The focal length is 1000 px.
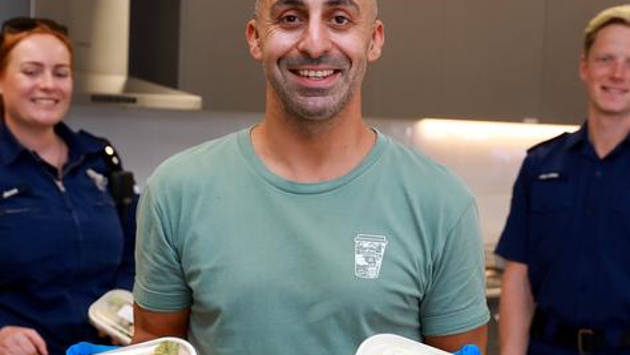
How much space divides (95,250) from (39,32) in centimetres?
54

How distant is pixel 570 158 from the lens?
248cm

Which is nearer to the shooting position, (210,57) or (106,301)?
(106,301)

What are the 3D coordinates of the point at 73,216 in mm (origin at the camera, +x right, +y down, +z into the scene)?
(-541, 87, 2248)

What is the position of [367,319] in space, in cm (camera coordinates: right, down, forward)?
(7, 18, 128)

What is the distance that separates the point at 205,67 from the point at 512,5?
53.7 inches

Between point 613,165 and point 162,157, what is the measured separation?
5.86 feet

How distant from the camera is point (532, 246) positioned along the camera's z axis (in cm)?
246

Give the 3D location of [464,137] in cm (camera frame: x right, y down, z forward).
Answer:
(66, -18, 442)

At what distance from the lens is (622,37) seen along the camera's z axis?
2.41m

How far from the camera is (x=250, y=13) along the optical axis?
3.30 metres

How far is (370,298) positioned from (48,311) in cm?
115

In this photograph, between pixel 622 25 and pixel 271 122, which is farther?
pixel 622 25

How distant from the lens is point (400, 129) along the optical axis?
4248mm

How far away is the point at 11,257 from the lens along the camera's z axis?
7.10 ft

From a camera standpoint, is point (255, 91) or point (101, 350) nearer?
point (101, 350)

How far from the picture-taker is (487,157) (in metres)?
4.52

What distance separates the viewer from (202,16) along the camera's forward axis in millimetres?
3234

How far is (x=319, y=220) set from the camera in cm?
130

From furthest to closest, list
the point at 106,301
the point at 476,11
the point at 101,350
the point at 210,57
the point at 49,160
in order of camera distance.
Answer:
the point at 476,11
the point at 210,57
the point at 49,160
the point at 106,301
the point at 101,350

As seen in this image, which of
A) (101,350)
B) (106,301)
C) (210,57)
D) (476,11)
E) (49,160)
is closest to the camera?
(101,350)

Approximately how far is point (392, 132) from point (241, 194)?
2941 mm

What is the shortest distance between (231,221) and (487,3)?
2.79 metres
